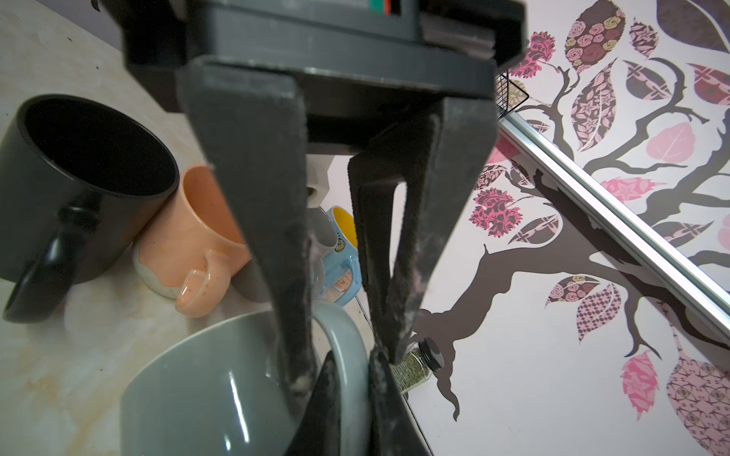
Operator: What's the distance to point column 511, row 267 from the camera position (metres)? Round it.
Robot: 0.45 metres
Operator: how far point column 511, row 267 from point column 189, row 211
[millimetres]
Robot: 482 millimetres
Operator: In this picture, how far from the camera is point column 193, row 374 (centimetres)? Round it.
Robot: 9 centimetres
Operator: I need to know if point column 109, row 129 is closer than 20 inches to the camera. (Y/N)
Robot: Y
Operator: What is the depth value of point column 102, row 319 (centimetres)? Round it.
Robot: 19 centimetres
